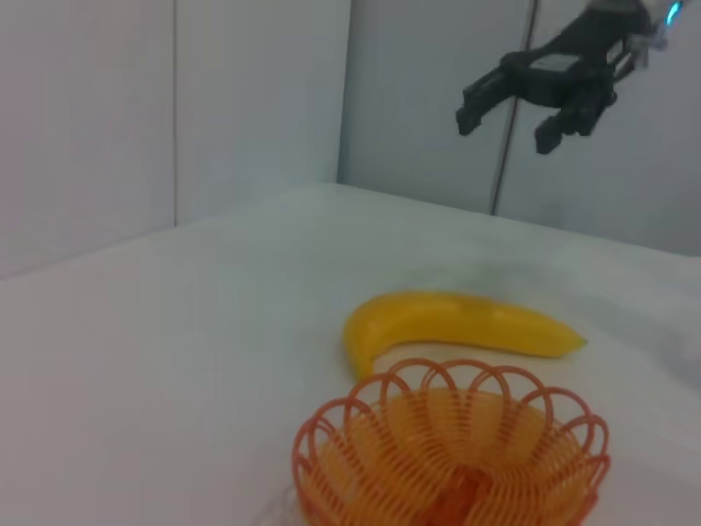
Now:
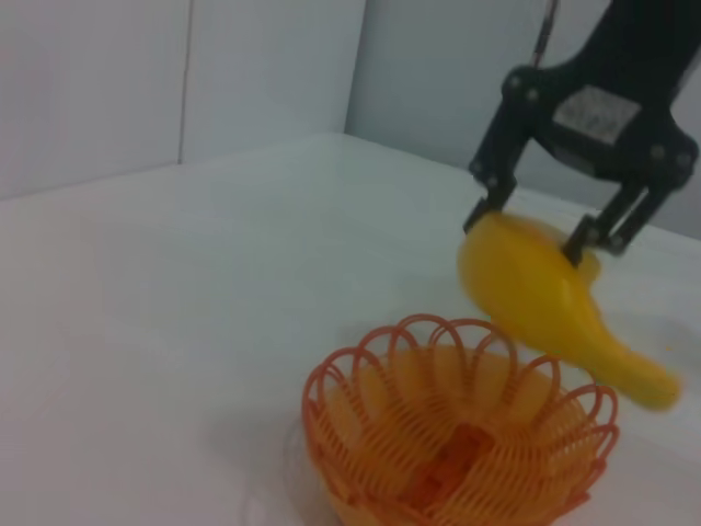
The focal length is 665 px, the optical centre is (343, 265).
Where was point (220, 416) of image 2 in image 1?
[219, 478]
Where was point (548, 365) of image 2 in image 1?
[540, 399]
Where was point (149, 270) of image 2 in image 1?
[145, 335]
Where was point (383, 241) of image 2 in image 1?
[378, 286]
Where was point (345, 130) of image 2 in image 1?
[337, 177]
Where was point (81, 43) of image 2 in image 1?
[68, 122]
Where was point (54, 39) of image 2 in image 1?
[41, 121]
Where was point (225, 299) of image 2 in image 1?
[221, 358]
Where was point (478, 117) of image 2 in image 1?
[464, 155]
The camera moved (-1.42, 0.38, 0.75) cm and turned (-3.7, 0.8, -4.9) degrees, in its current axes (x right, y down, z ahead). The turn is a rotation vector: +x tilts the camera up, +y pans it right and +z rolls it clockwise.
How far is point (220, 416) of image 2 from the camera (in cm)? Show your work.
Match in image 1: (219, 478)
Lens distortion: small
Corrected for the turn = (219, 478) rotated by (3.7, -0.8, 4.9) degrees = (196, 421)
Disparity in x = 196 - 220 = -24 px
Pixels from centre = 196 - 343 = -147 px
Depth = (focal length * move right - pixels from centre * move ahead) / disparity = (665 * (-1.42) - (-147) * 0.75) / (-24) = (-944.3 - (-110.25)) / (-24) = -834.05 / (-24) = 34.8 cm
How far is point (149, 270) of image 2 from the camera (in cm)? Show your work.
Match in image 1: (145, 335)
Lens distortion: small
Corrected for the turn = (145, 335) rotated by (3.7, -0.8, 4.9) degrees = (132, 275)
Disparity in x = 132 - 149 = -17 px
Pixels from centre = 132 - 343 = -211 px
Depth = (focal length * move right - pixels from centre * move ahead) / disparity = (665 * (-1.42) - (-211) * 0.75) / (-17) = (-944.3 - (-158.25)) / (-17) = -786.05 / (-17) = 46.2 cm
